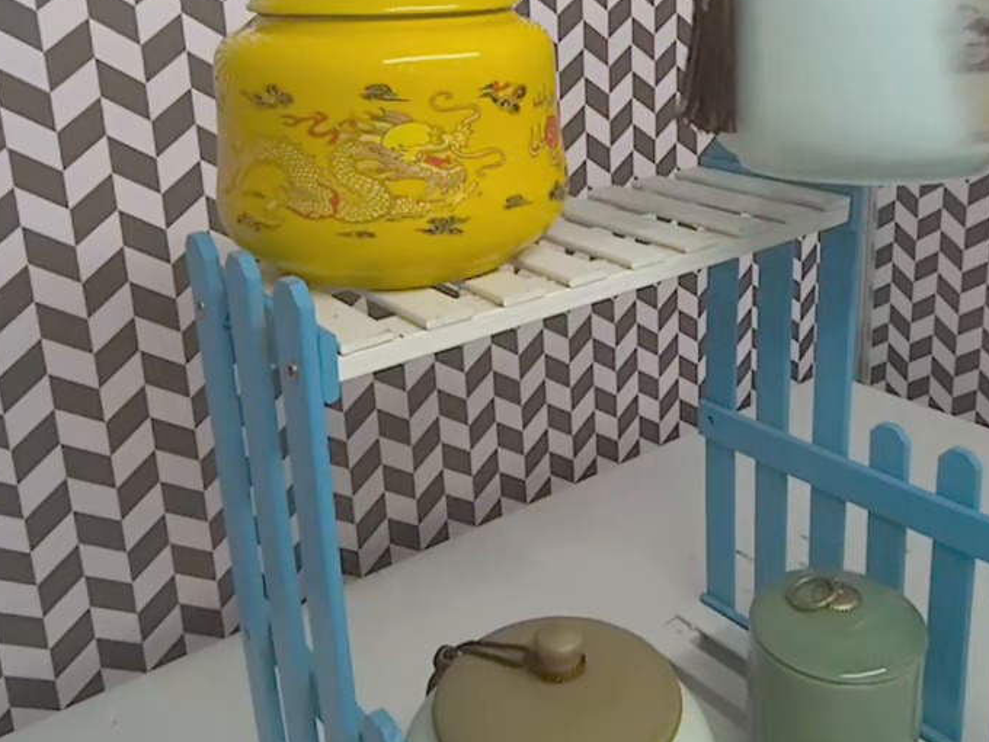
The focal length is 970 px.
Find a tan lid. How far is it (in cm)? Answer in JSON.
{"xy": [559, 700], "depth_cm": 38.6}
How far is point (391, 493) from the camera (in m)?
0.723
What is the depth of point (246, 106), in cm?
33.6
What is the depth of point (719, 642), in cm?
59.0
